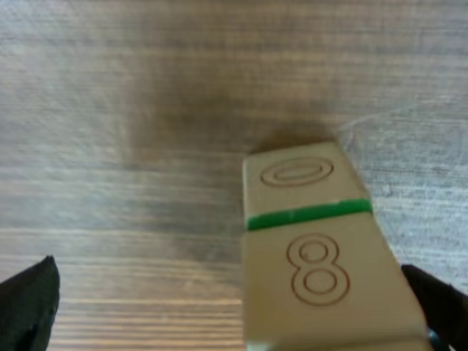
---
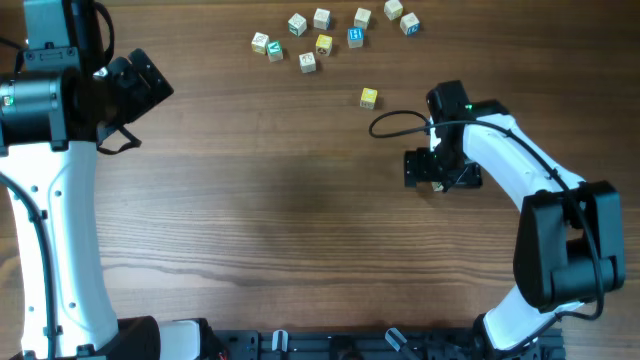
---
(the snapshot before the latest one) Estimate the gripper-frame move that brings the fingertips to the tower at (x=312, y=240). Right: 2.0 centimeters; up: 1.9 centimeters; back: 0.7 centimeters.
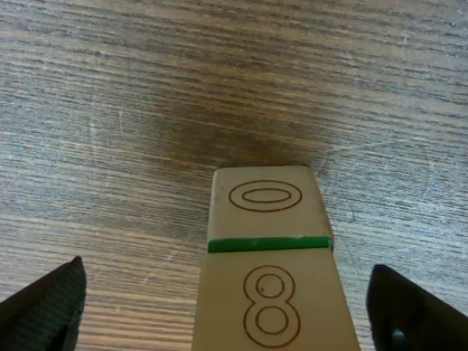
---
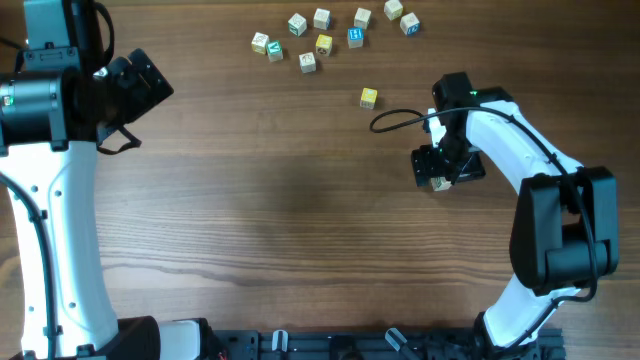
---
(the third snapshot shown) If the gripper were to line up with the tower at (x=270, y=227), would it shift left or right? Right.
